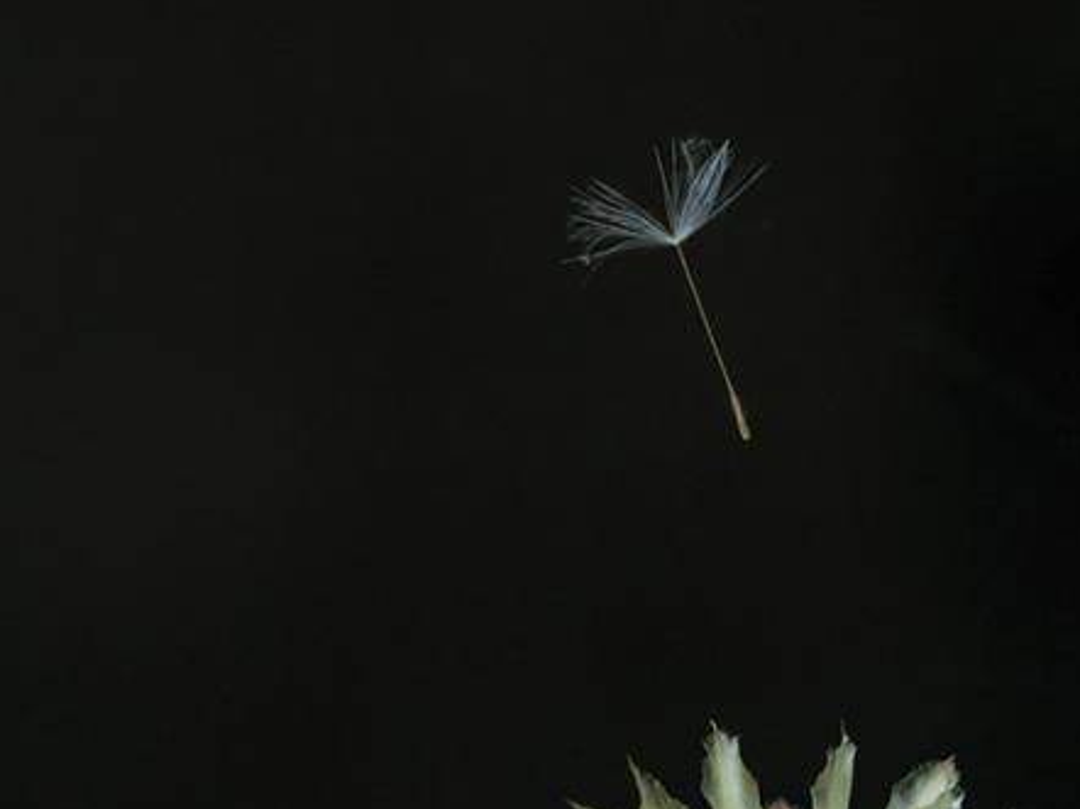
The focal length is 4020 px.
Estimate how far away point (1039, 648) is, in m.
0.238
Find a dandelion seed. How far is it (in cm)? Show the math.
Location: (678, 221)
Opposite edges: (653, 152), (744, 438)
Apparent size = sqrt((744 - 653)^2 + (438 - 152)^2) = 300 px
True size ≈ 1.6 cm
Distance = focal length * true size / apparent size = 4020 * 1.6 / 300 = 21.4 cm
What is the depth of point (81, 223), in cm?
25.1
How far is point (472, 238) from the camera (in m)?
0.235
